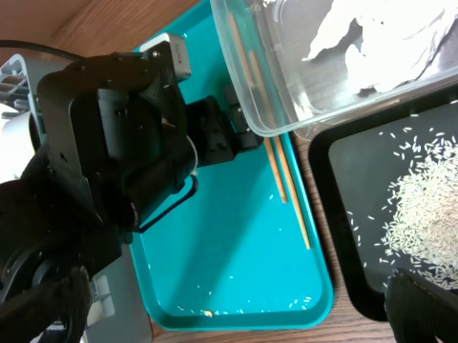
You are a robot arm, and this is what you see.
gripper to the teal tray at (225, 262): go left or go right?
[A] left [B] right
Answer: A
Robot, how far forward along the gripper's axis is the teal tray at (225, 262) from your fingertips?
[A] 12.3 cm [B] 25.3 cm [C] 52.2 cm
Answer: B
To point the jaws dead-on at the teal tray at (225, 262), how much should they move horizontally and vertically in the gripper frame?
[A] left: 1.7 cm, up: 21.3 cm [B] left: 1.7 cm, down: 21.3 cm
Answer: B
